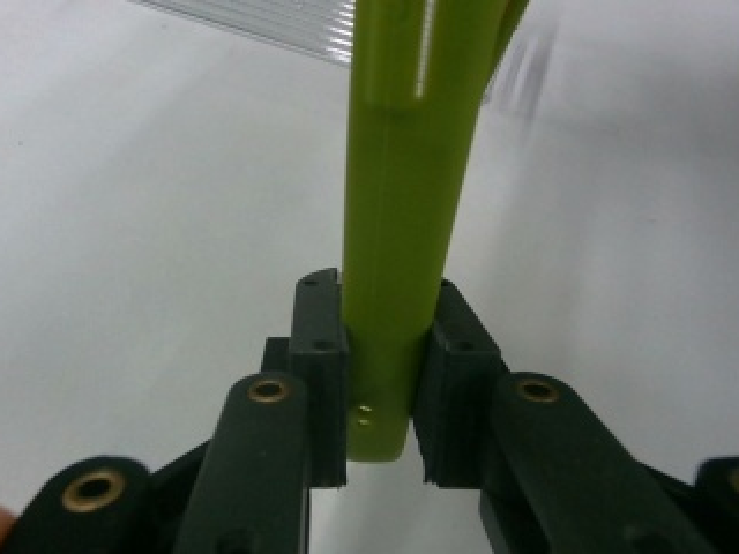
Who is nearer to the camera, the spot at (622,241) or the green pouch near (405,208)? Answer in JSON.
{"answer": "green pouch near (405,208)"}
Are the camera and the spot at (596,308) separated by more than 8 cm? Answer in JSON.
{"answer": true}
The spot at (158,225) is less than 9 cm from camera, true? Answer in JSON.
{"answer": false}
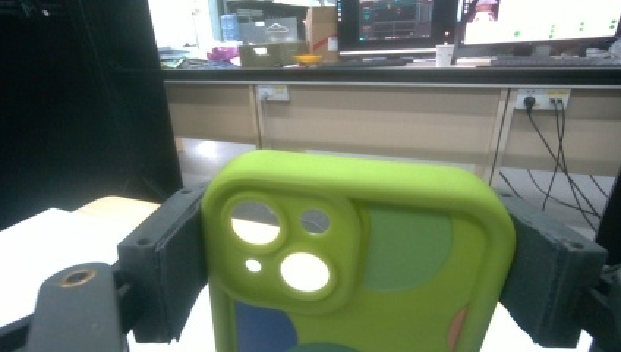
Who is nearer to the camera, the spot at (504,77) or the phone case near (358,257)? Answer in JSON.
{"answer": "phone case near (358,257)"}
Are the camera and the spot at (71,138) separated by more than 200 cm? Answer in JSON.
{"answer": false}
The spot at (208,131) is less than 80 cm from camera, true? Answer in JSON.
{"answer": false}
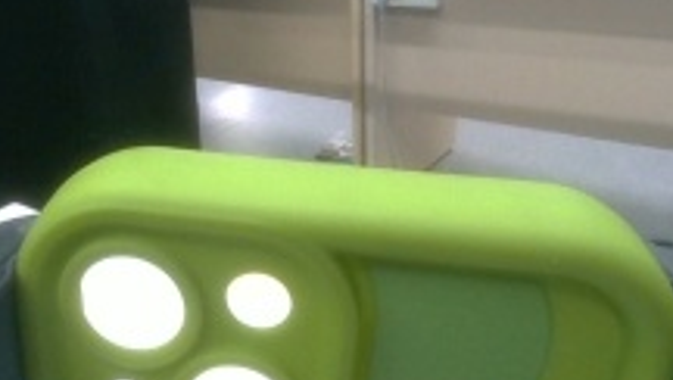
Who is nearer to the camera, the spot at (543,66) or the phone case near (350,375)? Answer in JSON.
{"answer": "phone case near (350,375)"}
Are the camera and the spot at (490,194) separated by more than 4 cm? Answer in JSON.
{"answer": true}
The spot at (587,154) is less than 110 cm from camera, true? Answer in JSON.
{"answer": false}
